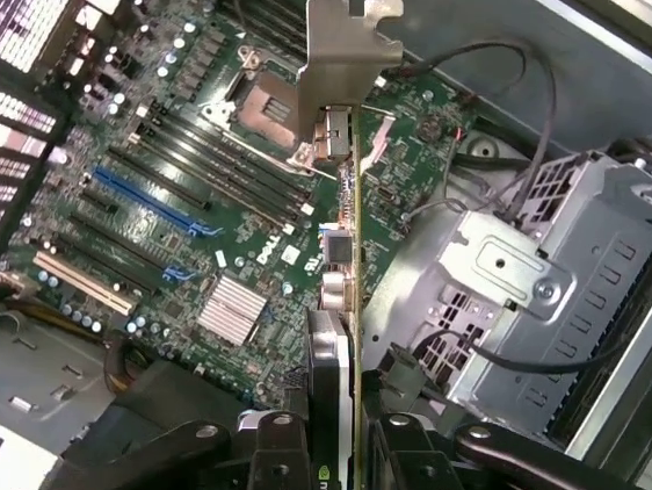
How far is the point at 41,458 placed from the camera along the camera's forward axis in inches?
8.82

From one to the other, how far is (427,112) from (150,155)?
0.749 ft

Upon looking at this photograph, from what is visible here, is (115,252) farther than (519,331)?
Yes

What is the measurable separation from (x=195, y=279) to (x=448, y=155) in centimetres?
23.1

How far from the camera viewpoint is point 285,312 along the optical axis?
14.75 inches

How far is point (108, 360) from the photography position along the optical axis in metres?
0.30

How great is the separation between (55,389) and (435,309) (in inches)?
11.51

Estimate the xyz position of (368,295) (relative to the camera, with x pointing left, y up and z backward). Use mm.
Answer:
(-34, -41, -372)

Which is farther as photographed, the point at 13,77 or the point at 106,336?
the point at 106,336

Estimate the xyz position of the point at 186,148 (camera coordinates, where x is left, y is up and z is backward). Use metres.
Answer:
(0.113, 0.078, -0.365)

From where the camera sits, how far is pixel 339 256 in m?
0.15

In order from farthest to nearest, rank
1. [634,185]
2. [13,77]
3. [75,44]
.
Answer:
[75,44]
[13,77]
[634,185]

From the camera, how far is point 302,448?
0.303 feet

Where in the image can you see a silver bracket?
(335, 66)

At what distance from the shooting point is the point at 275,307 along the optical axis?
1.227 ft

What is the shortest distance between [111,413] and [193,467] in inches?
7.56

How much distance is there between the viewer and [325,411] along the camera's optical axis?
0.427 ft

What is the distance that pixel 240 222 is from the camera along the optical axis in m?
0.37
